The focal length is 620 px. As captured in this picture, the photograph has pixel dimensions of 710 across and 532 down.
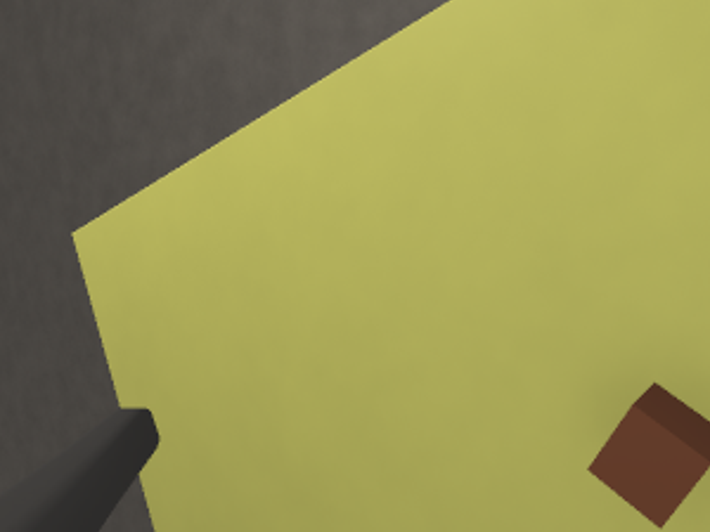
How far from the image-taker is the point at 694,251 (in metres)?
0.255

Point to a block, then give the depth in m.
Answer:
[656,455], 0.237 m

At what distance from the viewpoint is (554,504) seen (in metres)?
0.311

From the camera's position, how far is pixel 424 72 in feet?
1.120

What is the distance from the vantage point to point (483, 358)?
332 mm

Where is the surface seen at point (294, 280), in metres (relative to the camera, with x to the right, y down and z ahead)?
(-0.034, 0.010, 0.420)

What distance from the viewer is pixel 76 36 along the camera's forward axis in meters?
1.675

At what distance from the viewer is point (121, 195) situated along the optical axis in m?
1.624

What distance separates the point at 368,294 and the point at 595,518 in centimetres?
17.9

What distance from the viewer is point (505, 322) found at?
321mm

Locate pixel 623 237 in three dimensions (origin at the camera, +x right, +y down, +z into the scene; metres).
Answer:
(0.127, -0.014, 0.276)

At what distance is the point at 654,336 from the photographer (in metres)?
0.270
